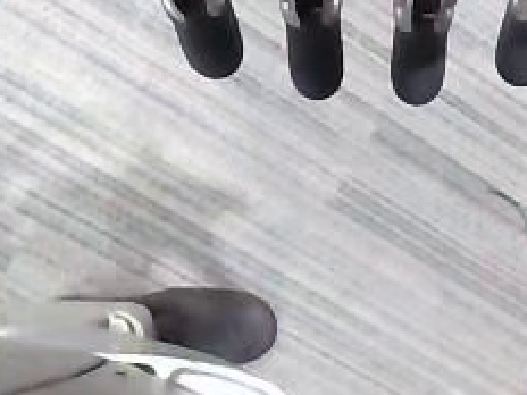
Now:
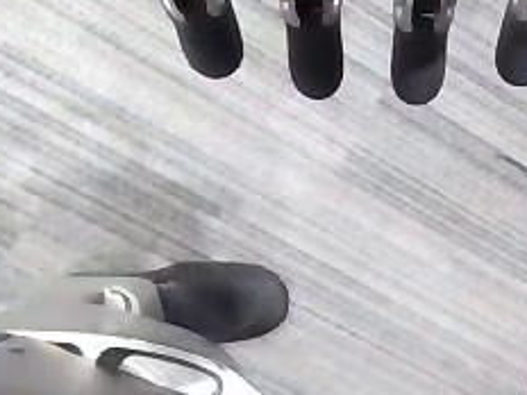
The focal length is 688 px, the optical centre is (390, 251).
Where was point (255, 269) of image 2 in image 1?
[245, 296]
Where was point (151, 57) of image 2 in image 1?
[149, 86]
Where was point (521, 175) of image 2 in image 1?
[512, 210]
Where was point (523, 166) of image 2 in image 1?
[514, 201]
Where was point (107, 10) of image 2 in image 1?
[109, 39]
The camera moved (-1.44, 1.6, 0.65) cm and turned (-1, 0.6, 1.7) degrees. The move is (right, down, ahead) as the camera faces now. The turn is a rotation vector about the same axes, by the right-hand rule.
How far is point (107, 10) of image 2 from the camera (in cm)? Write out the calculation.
Same point in image 1: (109, 39)
Lens distortion: small
Corrected for the turn = (109, 39) rotated by (1, -0.6, -1.7) degrees = (93, 33)
Shift in y = 33 − 10 = 23 px
Pixels from centre = 33 − 251 = -218 px
Depth = (focal length × move down − pixels from centre × move ahead) ÷ shift = (688 × 1.6 − (-218) × 0.65) ÷ 23 = (1100.8 − (-141.7)) ÷ 23 = 1242.5 ÷ 23 = 54.0 cm
